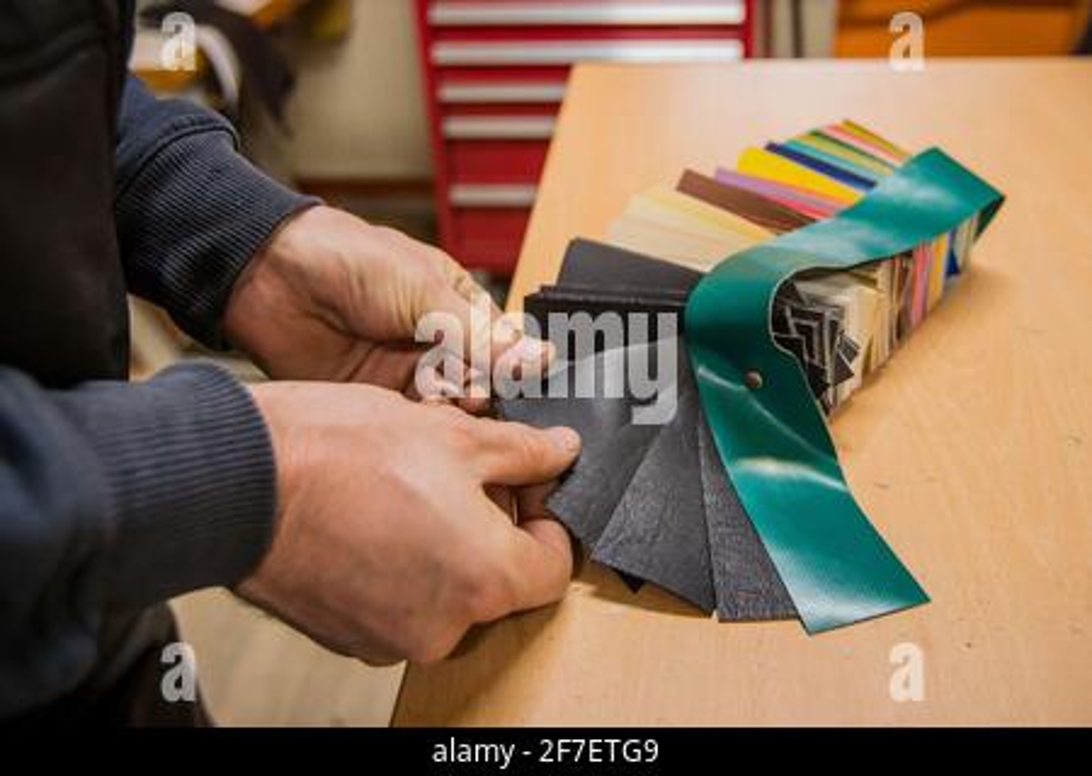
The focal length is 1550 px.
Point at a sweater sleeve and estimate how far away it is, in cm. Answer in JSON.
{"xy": [190, 207], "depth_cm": 78.0}
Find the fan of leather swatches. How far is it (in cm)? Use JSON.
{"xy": [748, 369], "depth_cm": 75.4}
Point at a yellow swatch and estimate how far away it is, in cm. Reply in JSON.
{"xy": [704, 212], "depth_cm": 87.3}
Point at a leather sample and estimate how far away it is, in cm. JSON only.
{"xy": [789, 408], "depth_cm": 74.8}
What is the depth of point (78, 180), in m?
0.629
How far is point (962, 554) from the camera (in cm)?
70.3
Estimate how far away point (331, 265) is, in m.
0.793
